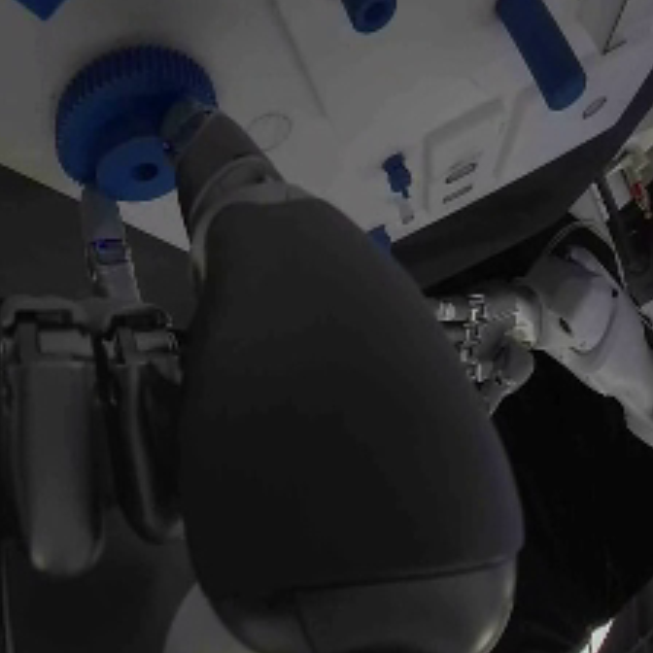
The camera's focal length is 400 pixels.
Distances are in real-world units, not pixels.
How far apart, point to point, are the spot at pixel (362, 24) and the spot at pixel (362, 120)? 2.9 inches
How far into the scene is the spot at pixel (517, 170), counting from the camera? 13.0 inches
Camera distance of the spot at pixel (345, 71)? 5.1 inches
From the camera's point of view, is the spot at pixel (362, 120) or the spot at pixel (362, 24) farther away? The spot at pixel (362, 120)
Estimate the true distance between the spot at pixel (158, 223) and the spot at pixel (269, 27). 4.5 inches
Work out whether the spot at pixel (158, 223) or the spot at pixel (351, 53) is the more distant one. The spot at pixel (158, 223)
how far away is the spot at pixel (269, 27) from the camera in this shot 4.4 inches
